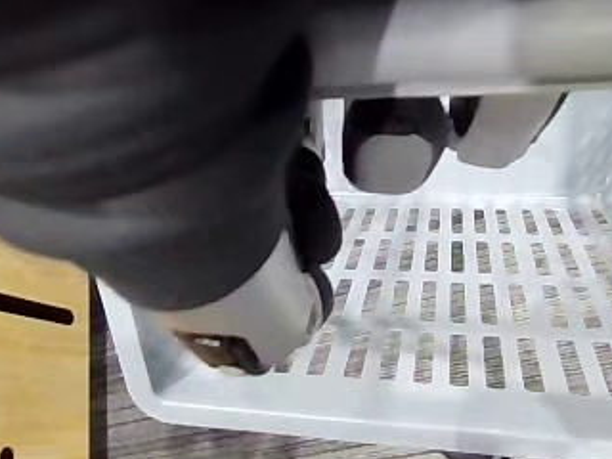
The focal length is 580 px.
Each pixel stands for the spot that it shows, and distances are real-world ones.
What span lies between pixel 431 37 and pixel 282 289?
0.048 m

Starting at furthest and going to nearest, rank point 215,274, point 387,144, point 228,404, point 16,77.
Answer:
point 228,404
point 387,144
point 215,274
point 16,77

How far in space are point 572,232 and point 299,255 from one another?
0.306m

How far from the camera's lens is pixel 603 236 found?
34.9cm

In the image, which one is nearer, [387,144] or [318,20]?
[318,20]

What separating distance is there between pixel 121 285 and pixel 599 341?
0.841ft

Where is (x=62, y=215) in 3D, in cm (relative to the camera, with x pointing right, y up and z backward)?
(-2.6, 0.2, -6.0)

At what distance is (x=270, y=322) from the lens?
0.322ft

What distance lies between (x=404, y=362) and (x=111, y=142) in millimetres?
240

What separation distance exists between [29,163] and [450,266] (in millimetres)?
311

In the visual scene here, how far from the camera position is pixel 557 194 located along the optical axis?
400mm

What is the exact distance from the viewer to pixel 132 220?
6.0 cm

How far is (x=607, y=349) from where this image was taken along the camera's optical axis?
0.881 ft

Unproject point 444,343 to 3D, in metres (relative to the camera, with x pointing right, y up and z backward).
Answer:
(0.065, -0.053, -0.281)

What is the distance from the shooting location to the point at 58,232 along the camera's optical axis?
0.061m

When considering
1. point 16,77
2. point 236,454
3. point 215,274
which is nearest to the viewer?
point 16,77

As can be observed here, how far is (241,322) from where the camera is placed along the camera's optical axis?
94 mm

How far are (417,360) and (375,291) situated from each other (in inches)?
2.28

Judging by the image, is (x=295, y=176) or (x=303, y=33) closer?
(x=303, y=33)

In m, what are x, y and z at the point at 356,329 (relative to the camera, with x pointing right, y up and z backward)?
(0.025, -0.050, -0.293)

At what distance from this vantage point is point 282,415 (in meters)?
0.250

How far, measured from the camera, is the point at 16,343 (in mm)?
713

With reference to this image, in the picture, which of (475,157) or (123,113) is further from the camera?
(475,157)
